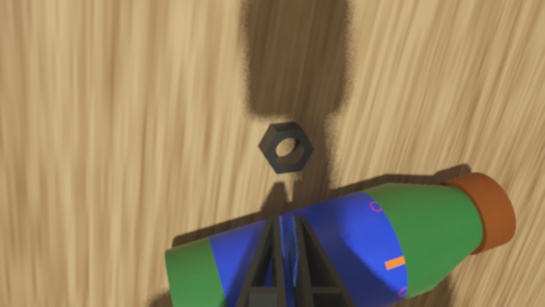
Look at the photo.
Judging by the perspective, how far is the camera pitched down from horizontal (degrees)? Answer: 61°
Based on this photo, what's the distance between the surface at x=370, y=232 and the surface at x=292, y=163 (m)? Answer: 0.035 m
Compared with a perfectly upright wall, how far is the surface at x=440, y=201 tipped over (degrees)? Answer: 21°
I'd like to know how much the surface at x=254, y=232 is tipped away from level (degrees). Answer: 84°
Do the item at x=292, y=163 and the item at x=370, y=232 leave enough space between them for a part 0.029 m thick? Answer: No
